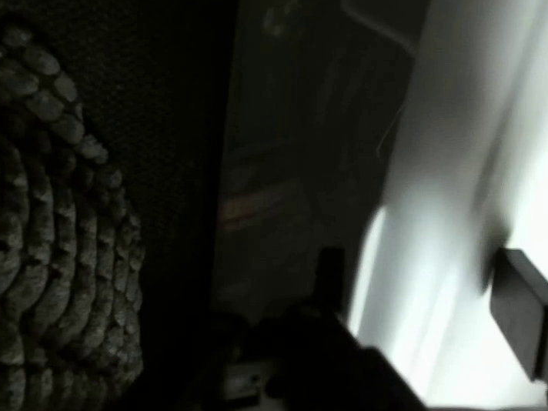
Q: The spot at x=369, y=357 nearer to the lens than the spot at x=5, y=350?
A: Yes.
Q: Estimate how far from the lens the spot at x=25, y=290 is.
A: 163 mm.
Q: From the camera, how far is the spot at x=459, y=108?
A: 146 mm.
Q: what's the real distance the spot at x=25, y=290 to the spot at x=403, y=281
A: 108 mm.
